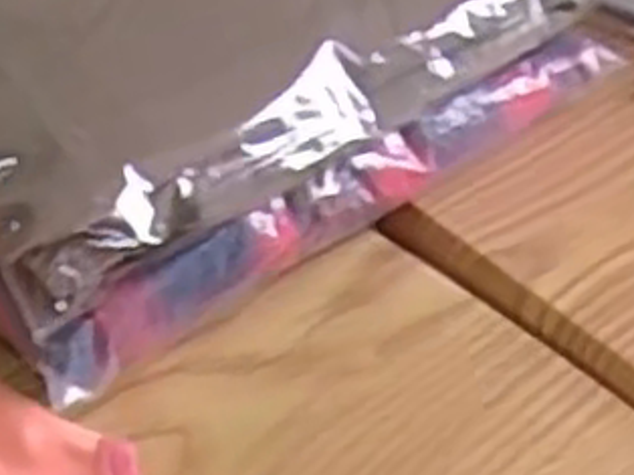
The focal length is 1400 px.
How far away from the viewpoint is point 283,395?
0.507m

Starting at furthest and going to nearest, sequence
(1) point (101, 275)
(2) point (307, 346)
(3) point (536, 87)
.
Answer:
(3) point (536, 87)
(2) point (307, 346)
(1) point (101, 275)

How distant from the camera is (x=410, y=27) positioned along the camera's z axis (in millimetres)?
540

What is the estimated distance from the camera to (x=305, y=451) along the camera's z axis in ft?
1.602

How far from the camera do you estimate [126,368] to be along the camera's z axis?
50.4 cm

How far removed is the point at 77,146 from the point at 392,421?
5.76 inches

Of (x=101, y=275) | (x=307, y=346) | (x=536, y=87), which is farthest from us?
(x=536, y=87)

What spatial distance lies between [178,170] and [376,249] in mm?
107

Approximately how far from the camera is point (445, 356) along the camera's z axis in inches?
20.34

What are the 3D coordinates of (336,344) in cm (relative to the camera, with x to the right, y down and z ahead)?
(0.7, 4.0, 52.4)

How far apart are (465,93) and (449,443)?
0.151 metres

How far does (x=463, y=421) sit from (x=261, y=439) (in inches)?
2.78

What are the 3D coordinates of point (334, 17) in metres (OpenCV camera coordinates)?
(0.006, -0.083, 0.531)

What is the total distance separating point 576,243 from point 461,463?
113 millimetres

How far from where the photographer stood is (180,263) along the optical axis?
19.63 inches

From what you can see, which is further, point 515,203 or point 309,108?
point 515,203

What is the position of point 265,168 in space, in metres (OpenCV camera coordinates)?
(-0.018, -0.025, 0.502)

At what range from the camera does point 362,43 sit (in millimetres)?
529

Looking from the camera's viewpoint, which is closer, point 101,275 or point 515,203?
point 101,275

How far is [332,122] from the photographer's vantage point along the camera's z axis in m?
0.516

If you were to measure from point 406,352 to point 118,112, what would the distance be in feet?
0.448

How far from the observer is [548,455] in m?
0.486
